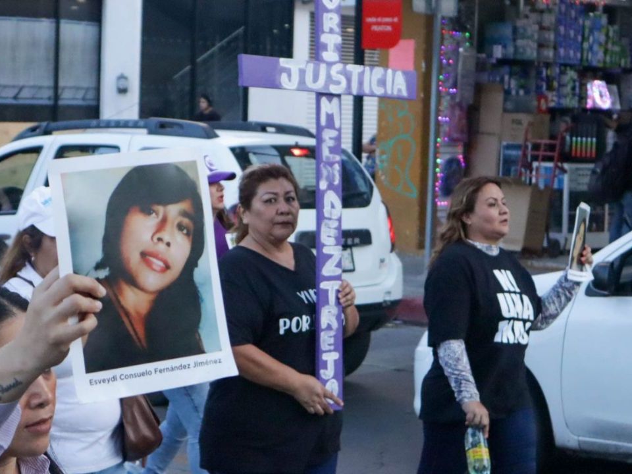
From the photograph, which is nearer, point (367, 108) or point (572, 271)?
point (572, 271)

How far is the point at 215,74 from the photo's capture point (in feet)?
70.9

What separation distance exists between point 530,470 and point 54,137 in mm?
5446

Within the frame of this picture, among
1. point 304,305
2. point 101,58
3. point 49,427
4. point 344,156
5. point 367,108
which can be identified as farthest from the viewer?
point 367,108

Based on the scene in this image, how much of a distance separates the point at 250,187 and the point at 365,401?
468cm

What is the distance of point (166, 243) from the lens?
238cm

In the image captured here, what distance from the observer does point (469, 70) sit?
16089 millimetres

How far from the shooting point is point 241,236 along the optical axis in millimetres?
4533

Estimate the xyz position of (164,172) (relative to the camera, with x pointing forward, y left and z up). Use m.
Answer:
(2.34, 0.29, 0.12)

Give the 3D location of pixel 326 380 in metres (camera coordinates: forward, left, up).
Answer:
(4.19, -0.04, -0.49)

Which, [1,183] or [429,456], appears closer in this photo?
[429,456]

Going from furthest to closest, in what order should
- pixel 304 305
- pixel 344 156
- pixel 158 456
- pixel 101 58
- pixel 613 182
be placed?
pixel 101 58 → pixel 613 182 → pixel 344 156 → pixel 158 456 → pixel 304 305

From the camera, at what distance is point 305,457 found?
4.17 metres

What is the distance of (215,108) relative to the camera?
21.6 meters

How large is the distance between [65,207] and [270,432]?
2.06 metres

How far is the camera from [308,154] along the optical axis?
894cm

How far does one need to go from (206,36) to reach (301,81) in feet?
58.0

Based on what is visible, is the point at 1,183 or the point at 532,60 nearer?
the point at 1,183

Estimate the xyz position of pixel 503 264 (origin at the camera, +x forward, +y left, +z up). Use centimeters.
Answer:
(485, -74, -11)

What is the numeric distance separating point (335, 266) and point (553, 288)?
4.21 feet

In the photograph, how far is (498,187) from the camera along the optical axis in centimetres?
496

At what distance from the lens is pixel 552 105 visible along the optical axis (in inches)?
659

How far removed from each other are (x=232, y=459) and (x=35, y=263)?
0.93 meters
